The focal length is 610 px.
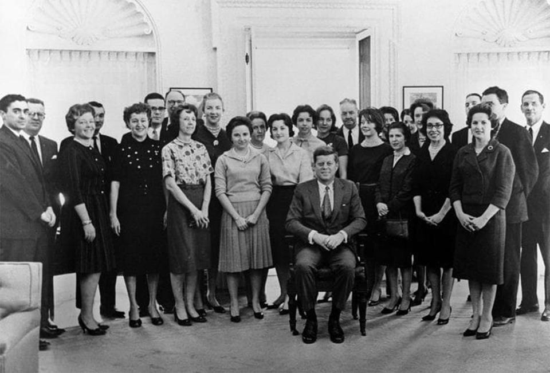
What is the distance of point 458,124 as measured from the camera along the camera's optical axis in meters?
4.98

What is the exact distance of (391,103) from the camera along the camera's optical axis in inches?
211

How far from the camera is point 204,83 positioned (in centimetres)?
531

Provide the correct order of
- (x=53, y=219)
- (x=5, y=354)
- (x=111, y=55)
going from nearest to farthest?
(x=5, y=354) < (x=53, y=219) < (x=111, y=55)

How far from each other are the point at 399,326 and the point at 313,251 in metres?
0.86

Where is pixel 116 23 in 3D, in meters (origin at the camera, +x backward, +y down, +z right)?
(-4.86, -1.29, -1.25)

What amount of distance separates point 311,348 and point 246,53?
2.69 meters

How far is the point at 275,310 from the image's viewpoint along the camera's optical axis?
4969 mm

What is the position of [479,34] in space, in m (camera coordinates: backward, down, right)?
(-4.79, -1.19, 1.59)

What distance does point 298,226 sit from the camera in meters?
4.39

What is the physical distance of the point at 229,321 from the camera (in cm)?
468

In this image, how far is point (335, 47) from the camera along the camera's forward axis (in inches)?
209

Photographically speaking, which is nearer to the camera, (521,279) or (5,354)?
(5,354)

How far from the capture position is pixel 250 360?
386 cm

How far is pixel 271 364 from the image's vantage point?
380cm

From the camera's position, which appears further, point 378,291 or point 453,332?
point 378,291

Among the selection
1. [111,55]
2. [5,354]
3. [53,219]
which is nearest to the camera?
[5,354]

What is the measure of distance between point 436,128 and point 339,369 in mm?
1929

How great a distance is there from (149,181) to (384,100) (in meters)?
2.17

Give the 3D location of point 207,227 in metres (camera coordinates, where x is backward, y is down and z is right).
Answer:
(-4.67, 0.31, -0.51)

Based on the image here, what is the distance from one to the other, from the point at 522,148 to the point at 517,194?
33 centimetres

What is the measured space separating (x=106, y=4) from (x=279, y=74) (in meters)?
1.57

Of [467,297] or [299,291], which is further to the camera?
[467,297]
